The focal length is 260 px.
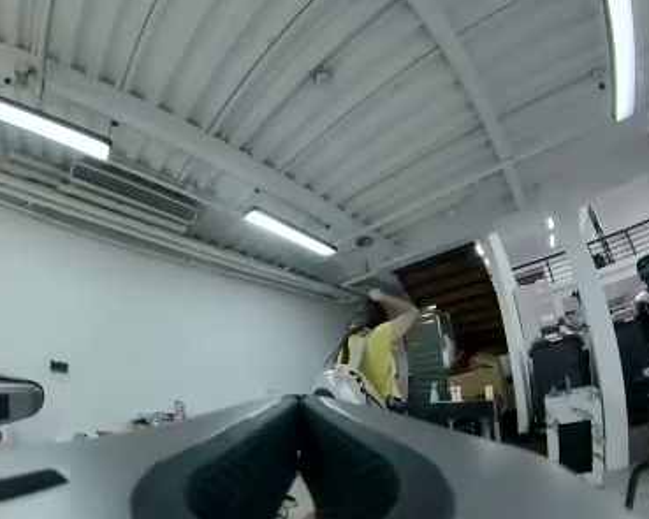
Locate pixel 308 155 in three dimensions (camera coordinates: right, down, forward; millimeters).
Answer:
(-131, -917, 2253)

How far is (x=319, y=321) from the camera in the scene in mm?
4533

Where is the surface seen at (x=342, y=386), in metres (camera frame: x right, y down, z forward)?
(0.093, 0.618, 1.221)

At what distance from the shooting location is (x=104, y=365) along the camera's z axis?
2.065 m

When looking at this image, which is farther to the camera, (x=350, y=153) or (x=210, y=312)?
(x=210, y=312)

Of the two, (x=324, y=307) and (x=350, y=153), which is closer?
(x=350, y=153)

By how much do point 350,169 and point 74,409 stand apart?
3.567 metres

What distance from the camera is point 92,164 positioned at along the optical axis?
5.913 ft

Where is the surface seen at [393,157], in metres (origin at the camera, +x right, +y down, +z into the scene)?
(0.630, -0.926, 2.316)

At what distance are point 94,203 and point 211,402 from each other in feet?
8.465

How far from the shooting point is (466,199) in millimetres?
2902

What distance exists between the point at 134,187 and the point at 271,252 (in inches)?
81.43

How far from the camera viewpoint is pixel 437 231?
10.924 feet

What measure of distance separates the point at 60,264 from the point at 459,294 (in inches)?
212.47

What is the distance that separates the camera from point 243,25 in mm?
1230

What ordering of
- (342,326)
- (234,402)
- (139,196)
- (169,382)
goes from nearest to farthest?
(139,196), (169,382), (234,402), (342,326)

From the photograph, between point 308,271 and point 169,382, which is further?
point 308,271

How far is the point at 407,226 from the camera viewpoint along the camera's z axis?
3.383 meters

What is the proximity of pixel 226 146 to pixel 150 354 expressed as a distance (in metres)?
2.305

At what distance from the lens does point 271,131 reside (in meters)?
1.984

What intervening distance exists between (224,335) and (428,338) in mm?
2661

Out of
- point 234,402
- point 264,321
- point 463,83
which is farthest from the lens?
point 264,321

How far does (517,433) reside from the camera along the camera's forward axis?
7.254 ft
